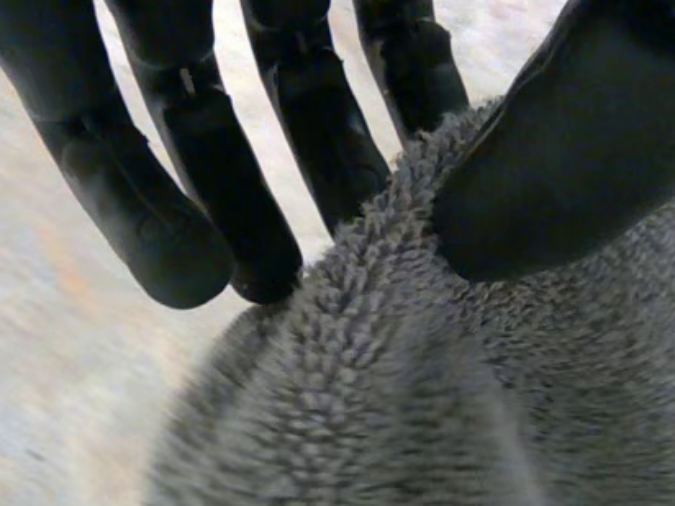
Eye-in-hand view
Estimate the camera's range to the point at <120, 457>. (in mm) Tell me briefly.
I'd estimate 551 mm.
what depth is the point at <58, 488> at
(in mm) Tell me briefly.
543 mm, roughly.
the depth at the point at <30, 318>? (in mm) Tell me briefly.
Around 586 mm.
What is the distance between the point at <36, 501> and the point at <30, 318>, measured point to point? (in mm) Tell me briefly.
approx 160 mm
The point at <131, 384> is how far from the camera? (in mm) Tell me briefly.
Around 570 mm.
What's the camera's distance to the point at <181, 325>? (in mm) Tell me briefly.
I'd estimate 586 mm.
